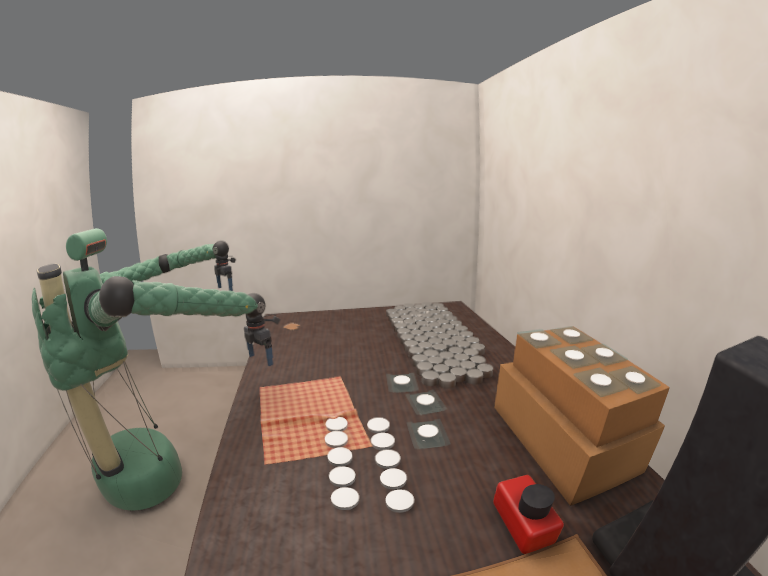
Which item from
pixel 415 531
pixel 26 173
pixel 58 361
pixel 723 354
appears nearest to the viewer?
pixel 723 354

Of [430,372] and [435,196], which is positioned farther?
[435,196]

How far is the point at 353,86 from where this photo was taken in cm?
251.5

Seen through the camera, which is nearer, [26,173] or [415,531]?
[415,531]

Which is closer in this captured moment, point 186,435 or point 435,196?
point 186,435

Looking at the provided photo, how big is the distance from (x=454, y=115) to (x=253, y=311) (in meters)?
2.35

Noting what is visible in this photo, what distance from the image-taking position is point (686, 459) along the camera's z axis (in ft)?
1.24

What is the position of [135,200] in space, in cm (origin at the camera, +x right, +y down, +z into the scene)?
(-201.9, -71.1, 242.9)

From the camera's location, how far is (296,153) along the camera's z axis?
2.59 m

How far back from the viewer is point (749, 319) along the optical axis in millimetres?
771

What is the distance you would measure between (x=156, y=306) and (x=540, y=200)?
206.7cm

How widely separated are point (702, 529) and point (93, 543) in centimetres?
220.1

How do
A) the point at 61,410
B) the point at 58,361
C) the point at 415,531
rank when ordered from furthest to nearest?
1. the point at 61,410
2. the point at 58,361
3. the point at 415,531

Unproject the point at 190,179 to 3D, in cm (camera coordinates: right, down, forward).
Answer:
(-150.9, -84.6, 248.4)

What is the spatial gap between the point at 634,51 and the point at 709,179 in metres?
0.68

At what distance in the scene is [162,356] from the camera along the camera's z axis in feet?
9.23

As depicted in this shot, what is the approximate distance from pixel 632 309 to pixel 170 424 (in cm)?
280.2

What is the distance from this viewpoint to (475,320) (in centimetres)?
195.0

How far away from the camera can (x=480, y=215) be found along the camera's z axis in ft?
9.67

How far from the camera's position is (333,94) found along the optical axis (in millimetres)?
2508

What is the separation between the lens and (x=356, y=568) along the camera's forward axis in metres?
0.59

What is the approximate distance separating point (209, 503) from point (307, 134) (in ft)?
8.22

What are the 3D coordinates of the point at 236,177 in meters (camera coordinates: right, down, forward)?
(-1.130, -0.847, 2.553)
